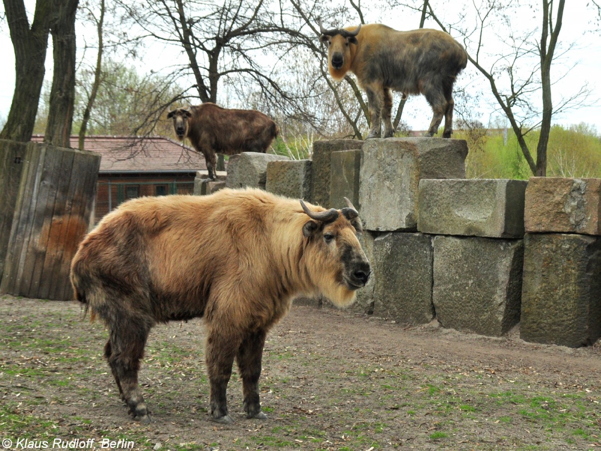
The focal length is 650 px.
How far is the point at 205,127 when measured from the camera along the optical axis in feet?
36.6

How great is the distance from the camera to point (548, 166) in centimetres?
2536

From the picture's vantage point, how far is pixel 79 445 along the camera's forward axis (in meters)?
3.80

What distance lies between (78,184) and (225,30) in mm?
7448

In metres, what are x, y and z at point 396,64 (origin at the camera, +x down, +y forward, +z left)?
(-2.01, 8.12, -1.20)

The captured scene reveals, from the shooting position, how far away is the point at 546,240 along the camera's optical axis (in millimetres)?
6867

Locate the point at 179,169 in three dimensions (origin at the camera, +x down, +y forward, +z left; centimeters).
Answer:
(-235, 2734, 512)

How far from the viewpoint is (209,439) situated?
13.2ft

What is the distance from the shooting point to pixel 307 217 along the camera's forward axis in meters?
4.67

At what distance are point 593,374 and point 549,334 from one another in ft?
2.96

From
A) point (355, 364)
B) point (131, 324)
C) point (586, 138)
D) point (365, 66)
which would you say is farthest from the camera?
point (586, 138)

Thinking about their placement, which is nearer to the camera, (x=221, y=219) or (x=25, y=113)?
(x=221, y=219)

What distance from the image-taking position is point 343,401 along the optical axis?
5.03m

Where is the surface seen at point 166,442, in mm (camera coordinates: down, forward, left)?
(1313, 3934, 815)

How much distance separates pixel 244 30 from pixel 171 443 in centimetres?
1240

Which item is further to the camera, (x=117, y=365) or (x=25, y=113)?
(x=25, y=113)

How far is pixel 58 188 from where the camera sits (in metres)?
8.38

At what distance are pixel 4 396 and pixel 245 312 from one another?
1785mm

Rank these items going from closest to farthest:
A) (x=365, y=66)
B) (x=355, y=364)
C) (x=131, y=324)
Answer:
(x=131, y=324), (x=355, y=364), (x=365, y=66)

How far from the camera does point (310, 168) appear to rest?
31.3 ft

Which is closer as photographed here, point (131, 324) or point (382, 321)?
point (131, 324)

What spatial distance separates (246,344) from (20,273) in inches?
194

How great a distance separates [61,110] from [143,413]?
20.4 ft
